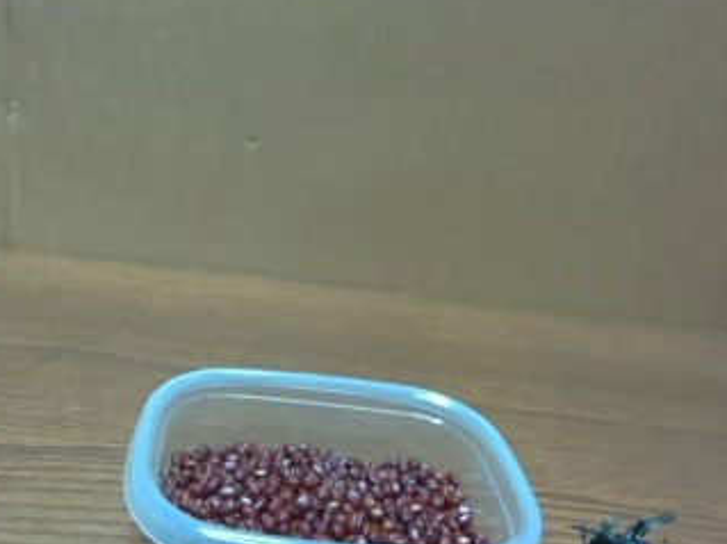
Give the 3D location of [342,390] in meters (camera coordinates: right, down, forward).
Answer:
(-0.011, 0.055, 0.347)

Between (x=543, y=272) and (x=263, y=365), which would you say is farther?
(x=543, y=272)

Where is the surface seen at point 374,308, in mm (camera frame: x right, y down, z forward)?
(7, 30, 606)

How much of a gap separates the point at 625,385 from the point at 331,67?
315 millimetres

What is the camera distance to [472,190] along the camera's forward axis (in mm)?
630

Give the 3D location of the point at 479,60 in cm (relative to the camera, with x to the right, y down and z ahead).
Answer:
(8.3, -15.9, 59.1)

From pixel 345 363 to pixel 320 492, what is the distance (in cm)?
20.9

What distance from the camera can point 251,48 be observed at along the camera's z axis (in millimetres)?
562

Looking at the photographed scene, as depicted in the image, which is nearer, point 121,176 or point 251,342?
point 251,342

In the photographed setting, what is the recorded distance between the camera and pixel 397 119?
599 mm

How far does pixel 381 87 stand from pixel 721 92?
10.11 inches

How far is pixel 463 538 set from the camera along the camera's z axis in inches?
11.93

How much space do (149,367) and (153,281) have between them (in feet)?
0.452

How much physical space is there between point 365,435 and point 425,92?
12.85 inches

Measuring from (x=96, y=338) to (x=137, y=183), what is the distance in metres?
0.159

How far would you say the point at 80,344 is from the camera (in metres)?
0.469

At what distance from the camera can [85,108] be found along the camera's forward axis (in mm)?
558

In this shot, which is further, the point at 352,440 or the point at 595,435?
the point at 595,435

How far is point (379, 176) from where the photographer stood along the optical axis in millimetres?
614

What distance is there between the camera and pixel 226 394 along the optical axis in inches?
13.07

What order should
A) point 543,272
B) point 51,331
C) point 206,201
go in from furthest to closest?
point 543,272, point 206,201, point 51,331

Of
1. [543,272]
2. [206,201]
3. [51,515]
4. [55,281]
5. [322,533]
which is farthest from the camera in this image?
[543,272]

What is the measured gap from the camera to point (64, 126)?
22.08 inches
